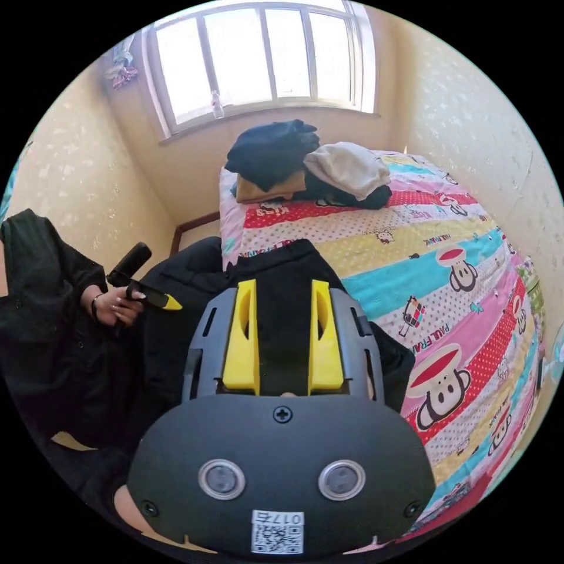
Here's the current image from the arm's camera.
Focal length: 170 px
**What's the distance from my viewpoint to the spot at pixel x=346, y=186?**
14.9 inches

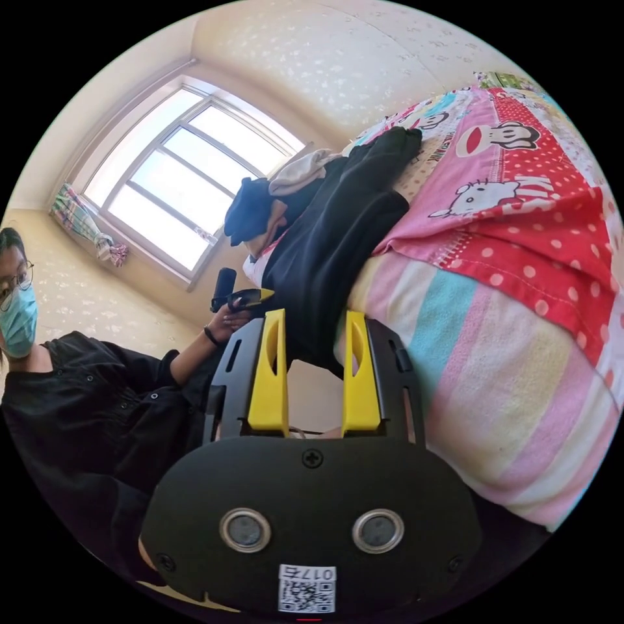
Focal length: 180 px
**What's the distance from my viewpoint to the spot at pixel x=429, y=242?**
3.9 inches

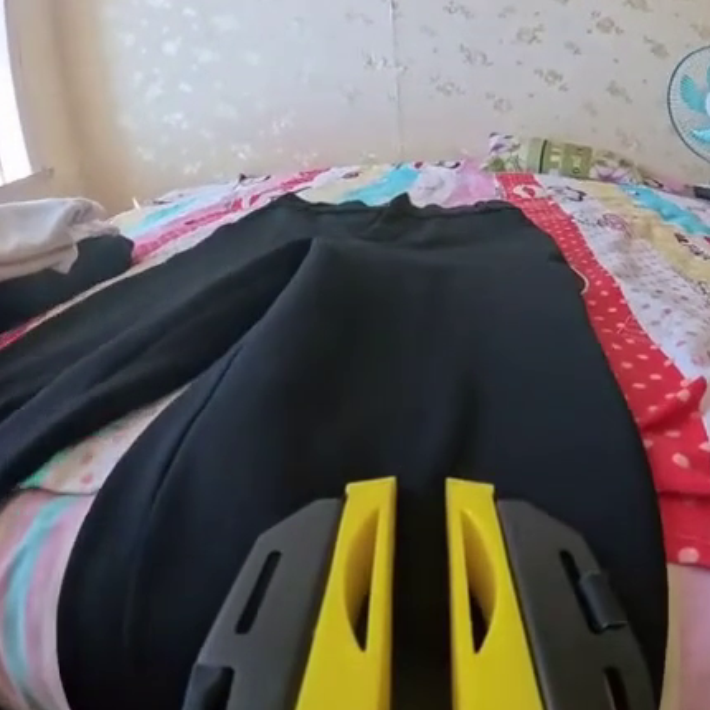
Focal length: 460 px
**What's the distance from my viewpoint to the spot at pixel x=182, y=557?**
5.6 inches

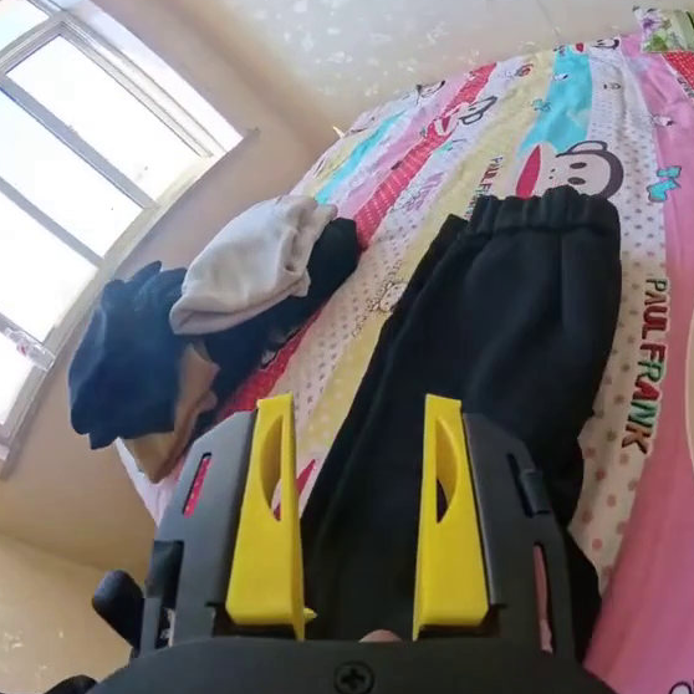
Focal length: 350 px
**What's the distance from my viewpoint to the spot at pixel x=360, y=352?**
14.9 inches

